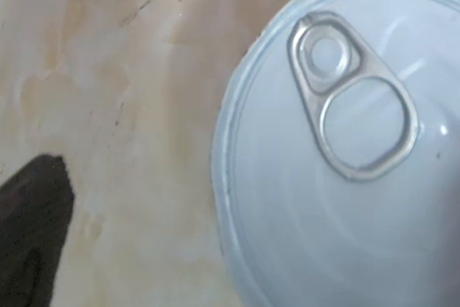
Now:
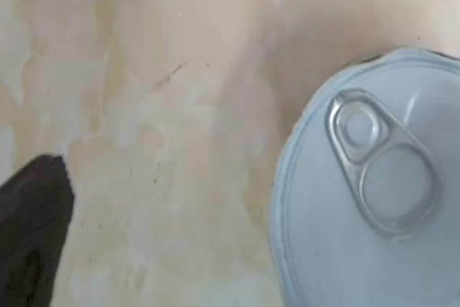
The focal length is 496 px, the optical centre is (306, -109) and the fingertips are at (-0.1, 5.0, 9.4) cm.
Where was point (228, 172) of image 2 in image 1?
[197, 116]
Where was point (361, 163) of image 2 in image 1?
[325, 94]
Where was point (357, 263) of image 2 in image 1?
[312, 207]
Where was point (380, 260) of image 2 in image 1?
[339, 207]
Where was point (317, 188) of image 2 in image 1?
[271, 118]
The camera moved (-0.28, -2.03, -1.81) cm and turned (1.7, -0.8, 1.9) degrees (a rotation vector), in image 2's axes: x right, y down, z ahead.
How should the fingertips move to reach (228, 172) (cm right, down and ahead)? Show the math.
Same point in image 1: (197, 116)
Lens distortion: small, but non-square pixels can throw off triangulation
Depth by eye ≈ 18.0 cm
Right of the camera ≈ -2.8 cm
Down from the camera ≈ 9.6 cm
From the fingertips = (right, down, depth) − fingertips = (-2.8, 9.6, 18.0) − (-0.1, 5.0, 9.4) = (-2.7, 4.6, 8.6) cm
Between the fingers? no
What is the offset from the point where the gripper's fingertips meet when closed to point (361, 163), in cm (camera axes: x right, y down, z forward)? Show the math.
Same point in image 1: (325, 94)
Lens distortion: small, but non-square pixels can throw off triangulation
Depth by eye ≈ 12.3 cm
Right of the camera ≈ 1.4 cm
Down from the camera ≈ 6.3 cm
From the fingertips = (right, down, depth) − fingertips = (1.4, 6.3, 12.3) − (-0.1, 5.0, 9.4) = (1.5, 1.3, 2.9) cm
Between the fingers? no
